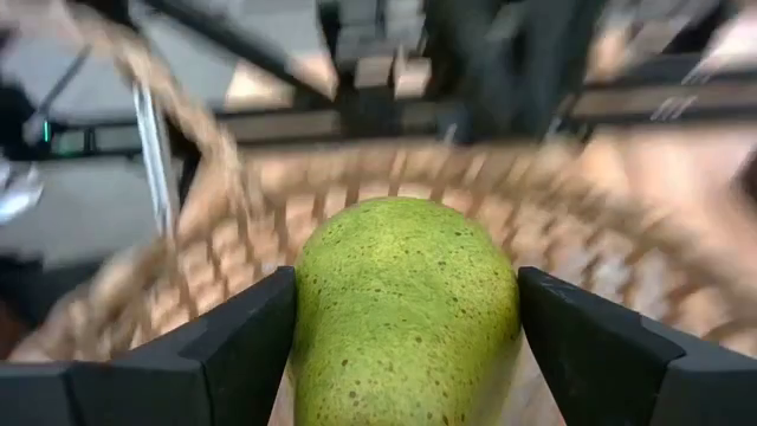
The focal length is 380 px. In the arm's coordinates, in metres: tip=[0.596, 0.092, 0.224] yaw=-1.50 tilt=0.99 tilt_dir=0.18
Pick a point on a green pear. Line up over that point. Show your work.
Green pear: at (402, 309)
Going straight down, the gripper lands at: (413, 281)
Offset right in the picture ≈ -0.001 m
Offset up in the picture ≈ -0.015 m
Picture right, in the arm's axes = (cos(yaw), sin(yaw)) = (cos(-1.50), sin(-1.50)) = (0.071, -0.997)
Picture up, in the arm's axes = (-sin(yaw), cos(yaw)) = (0.997, 0.071)
Move = offset right × picture right + offset up × picture up = -0.001 × (0.071, -0.997) + (-0.015) × (0.997, 0.071) = (-0.015, 0.000) m
New position = tip + move = (0.596, 0.092) + (-0.015, 0.000) = (0.581, 0.092) m
Distance to move = √((-0.015)² + 0.000²) = 0.015 m
Lined up already (within 0.02 m)? 0.015 < 0.02, so yes
